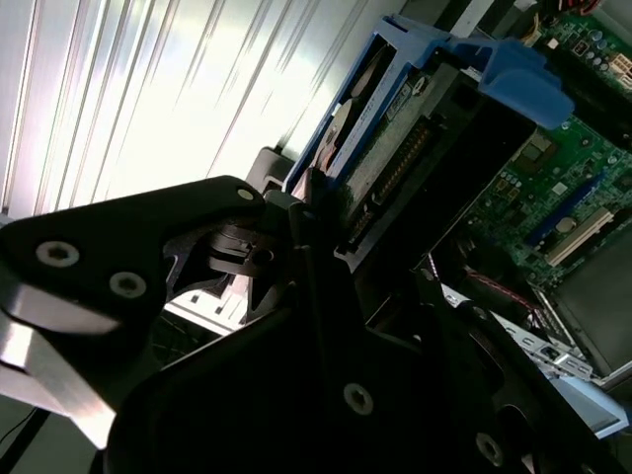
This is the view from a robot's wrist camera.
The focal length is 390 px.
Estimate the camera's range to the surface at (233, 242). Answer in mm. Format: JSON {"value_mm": 109}
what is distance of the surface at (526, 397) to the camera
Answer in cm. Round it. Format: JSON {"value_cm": 10}
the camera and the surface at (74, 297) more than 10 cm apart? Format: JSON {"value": false}
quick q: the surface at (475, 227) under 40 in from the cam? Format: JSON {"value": true}
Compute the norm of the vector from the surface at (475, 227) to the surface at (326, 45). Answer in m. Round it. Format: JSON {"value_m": 0.27}
